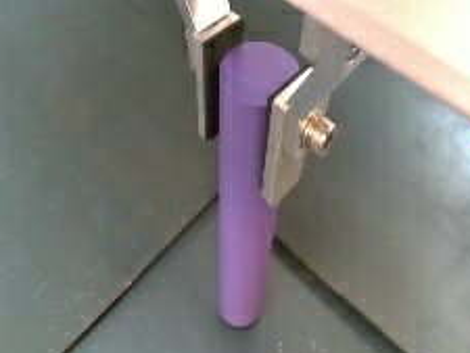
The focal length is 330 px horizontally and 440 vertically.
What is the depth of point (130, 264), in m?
0.259
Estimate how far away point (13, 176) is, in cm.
21.8
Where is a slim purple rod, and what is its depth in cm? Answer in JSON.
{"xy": [251, 74], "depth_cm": 13.5}
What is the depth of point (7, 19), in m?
0.216
